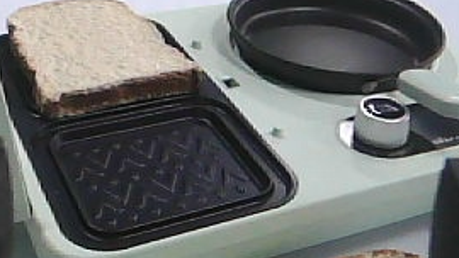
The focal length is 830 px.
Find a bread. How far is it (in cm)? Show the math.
Pixel: (87, 53)
Edges: (22, 66), (162, 38)
Apparent size = √((162 − 22)² + (66 − 38)²) = 143 px
Real size ≈ 10.0 cm
Distance from the camera = focal length × real size / apparent size = 830 × 10.0 / 143 = 58.0 cm
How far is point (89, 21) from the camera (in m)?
0.615
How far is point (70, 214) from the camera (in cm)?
44.6
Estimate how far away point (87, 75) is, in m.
0.543
